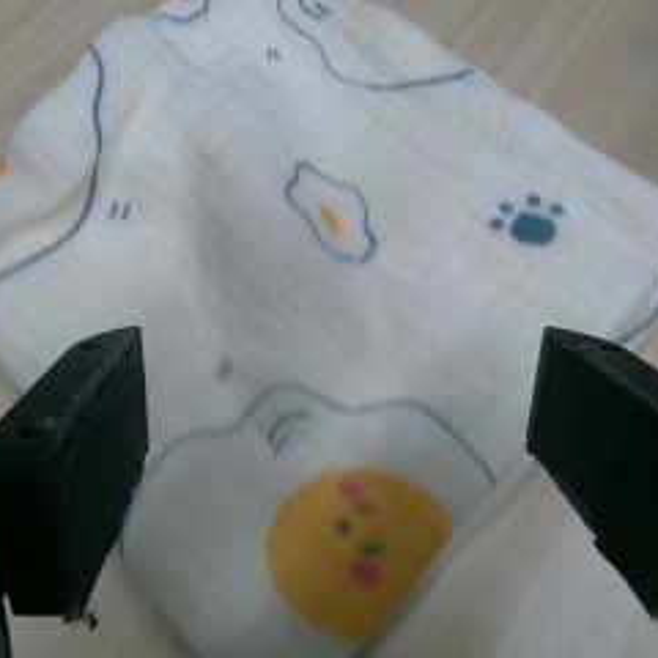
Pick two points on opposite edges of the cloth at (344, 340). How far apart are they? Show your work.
True size ≈ 15.9 cm
Edge pixels: (58, 86), (503, 481)
Size in pixels = sqrt((503 - 58)^2 + (481 - 86)^2) = 595 px
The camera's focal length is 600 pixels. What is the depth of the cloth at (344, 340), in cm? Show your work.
Distance from the camera = focal length * true size / size in pixels = 600 * 15.9 / 595 = 16.0 cm
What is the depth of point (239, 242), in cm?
15.2
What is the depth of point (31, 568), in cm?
6.8
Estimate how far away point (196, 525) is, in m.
0.126
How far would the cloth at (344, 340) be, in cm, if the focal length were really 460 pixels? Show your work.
Distance from the camera = focal length * true size / size in pixels = 460 * 15.9 / 595 = 12.3 cm
